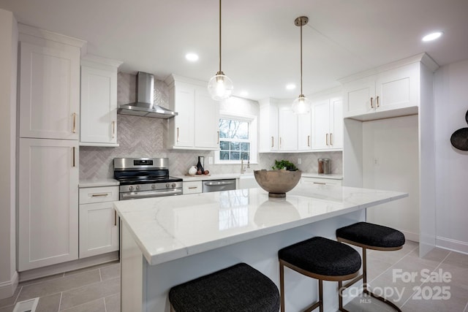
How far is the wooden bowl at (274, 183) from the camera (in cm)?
155.3
